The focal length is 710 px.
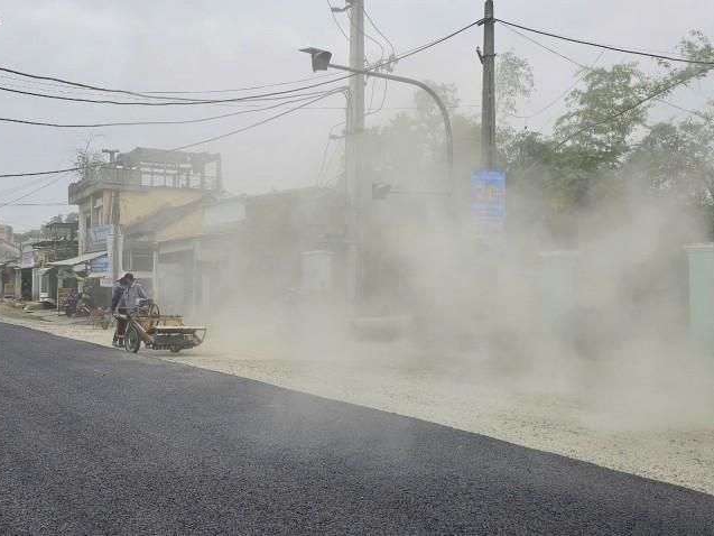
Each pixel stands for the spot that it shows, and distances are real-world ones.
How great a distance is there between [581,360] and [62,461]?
8313mm

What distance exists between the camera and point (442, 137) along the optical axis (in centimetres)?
2997

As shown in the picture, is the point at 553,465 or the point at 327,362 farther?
the point at 327,362

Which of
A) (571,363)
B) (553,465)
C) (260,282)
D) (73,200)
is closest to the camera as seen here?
(553,465)

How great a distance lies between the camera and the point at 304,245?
21.0 meters

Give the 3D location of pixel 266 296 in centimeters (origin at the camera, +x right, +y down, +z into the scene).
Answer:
(-291, 91, 2247)

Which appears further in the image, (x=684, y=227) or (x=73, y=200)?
(x=73, y=200)

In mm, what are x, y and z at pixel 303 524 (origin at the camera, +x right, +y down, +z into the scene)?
(-280, 1318, 3636)

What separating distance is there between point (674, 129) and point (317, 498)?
25.5 m

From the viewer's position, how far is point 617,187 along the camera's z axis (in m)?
17.7

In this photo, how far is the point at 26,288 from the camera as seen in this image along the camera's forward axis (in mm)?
47949

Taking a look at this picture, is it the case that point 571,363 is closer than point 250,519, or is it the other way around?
point 250,519

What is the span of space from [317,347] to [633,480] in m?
10.9

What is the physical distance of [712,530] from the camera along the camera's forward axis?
381cm

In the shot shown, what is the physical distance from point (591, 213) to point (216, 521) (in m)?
13.1

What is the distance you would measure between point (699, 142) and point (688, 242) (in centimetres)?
1574

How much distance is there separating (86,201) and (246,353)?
32148 millimetres

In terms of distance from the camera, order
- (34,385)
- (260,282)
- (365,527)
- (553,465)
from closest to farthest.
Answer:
(365,527) < (553,465) < (34,385) < (260,282)

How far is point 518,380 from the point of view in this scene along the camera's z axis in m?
9.95

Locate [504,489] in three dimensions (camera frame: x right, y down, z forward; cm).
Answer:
(89, 134, 441)

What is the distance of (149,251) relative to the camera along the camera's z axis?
33.4 metres

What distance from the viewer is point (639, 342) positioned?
35.4 feet

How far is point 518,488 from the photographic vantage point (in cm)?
444
